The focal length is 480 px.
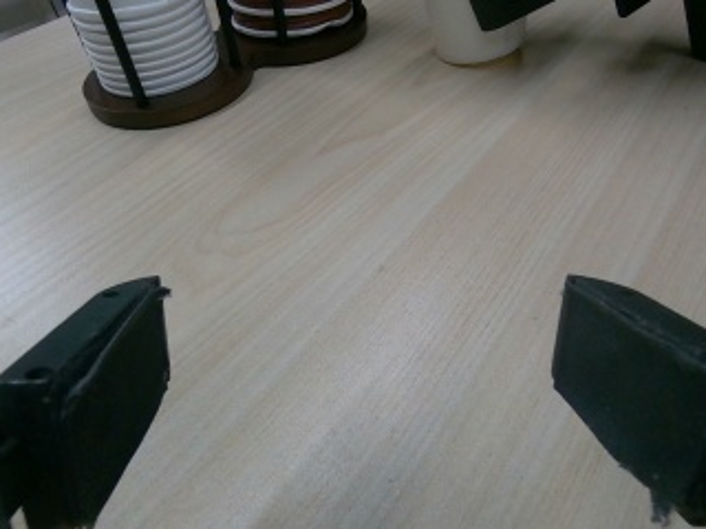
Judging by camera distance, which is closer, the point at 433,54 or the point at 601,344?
the point at 601,344

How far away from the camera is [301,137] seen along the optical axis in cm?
25.7

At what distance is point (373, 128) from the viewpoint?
0.260m

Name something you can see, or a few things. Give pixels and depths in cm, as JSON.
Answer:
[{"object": "white cup", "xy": [473, 34], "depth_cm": 28.0}]

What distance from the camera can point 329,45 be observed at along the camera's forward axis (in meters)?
0.315

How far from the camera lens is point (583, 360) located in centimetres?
9.1

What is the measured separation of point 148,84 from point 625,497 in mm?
284

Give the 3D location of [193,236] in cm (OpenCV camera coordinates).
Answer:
(-7.1, -1.2, 20.7)

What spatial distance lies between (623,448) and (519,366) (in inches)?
3.07

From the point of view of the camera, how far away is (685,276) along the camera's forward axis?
0.183 m

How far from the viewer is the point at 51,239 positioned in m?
0.210

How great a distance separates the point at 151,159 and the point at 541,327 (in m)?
0.206

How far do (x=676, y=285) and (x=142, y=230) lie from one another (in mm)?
216

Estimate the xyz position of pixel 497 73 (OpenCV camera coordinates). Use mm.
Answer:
(87, -116, 295)

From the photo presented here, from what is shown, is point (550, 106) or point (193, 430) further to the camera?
point (550, 106)

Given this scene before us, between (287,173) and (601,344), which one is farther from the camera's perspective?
(287,173)

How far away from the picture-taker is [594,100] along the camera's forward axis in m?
0.271

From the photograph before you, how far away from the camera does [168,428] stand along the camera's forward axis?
14.8cm
